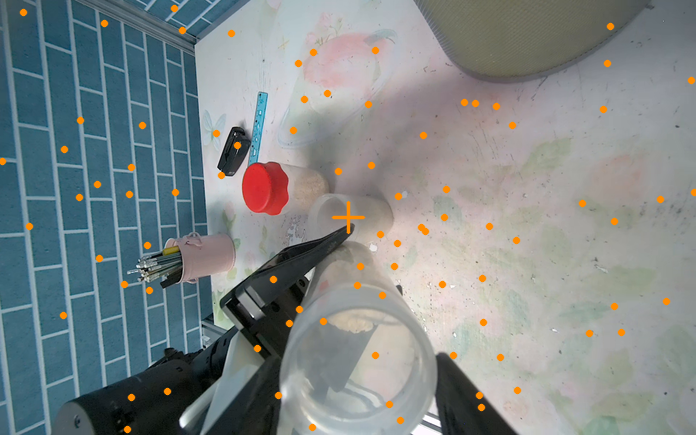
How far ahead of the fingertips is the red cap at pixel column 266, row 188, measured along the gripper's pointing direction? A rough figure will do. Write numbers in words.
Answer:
twenty-five centimetres
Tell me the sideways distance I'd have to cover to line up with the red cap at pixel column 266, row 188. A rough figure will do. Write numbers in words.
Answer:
twelve centimetres to the left
